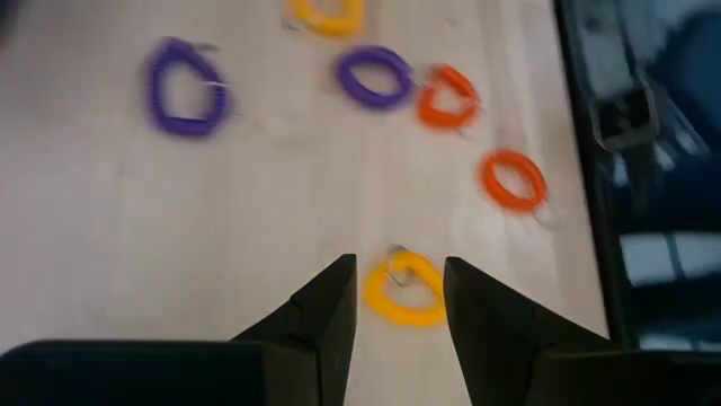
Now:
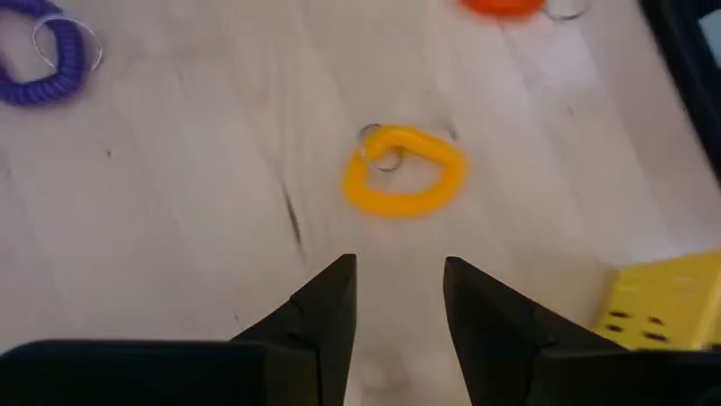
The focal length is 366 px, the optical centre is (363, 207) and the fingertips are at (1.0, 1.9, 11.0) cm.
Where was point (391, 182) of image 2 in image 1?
[401, 294]
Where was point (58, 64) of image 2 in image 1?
[207, 115]
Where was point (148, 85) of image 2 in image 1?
[258, 151]
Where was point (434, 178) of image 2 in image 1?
[429, 302]
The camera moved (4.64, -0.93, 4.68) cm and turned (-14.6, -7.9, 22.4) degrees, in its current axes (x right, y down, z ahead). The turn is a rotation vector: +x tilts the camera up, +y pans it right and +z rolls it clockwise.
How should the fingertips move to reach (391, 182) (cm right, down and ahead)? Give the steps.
Same point in image 1: (401, 294)
Lens distortion: small
With the camera's turn undone = (401, 294) rotated by (14.6, 7.9, -22.4) degrees = (463, 172)
Shift in x = 463 - 391 = 72 px
Pixels from centre = 463 - 363 = 100 px
Depth = (focal length * move right - pixels from centre * move ahead) / shift = (366 * 4.64 - 100 * 4.68) / 72 = (1698.24 - 468) / 72 = 1230.24 / 72 = 17.1 cm
Right of the camera = (x - centre x) * depth / focal length = (391 - 363) * 17.1 / 366 = 1.3 cm
Down from the camera = (y - centre y) * depth / focal length = (182 - 207) * 17.1 / 366 = -1.2 cm
Offset = (right, down, depth) - fingertips = (1.3, -1.2, 17.1) - (1.0, 1.9, 11.0) = (0.3, -3.1, 6.1) cm
Between the fingers? no
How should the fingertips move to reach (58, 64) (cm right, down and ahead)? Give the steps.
Same point in image 1: (207, 115)
Lens distortion: small
With the camera's turn undone = (207, 115) rotated by (14.6, 7.9, -22.4) degrees = (212, 79)
Shift in x = 212 - 58 = 154 px
Pixels from centre = 212 - 363 = -151 px
Depth = (focal length * move right - pixels from centre * move ahead) / shift = (366 * 4.64 - (-151) * 4.68) / 154 = (1698.24 - (-706.68)) / 154 = 2404.92 / 154 = 15.6 cm
Right of the camera: about -13.2 cm
Down from the camera: about -6.2 cm
Offset = (right, down, depth) - fingertips = (-13.2, -6.2, 15.6) - (1.0, 1.9, 11.0) = (-14.2, -8.1, 4.6) cm
Between the fingers? no
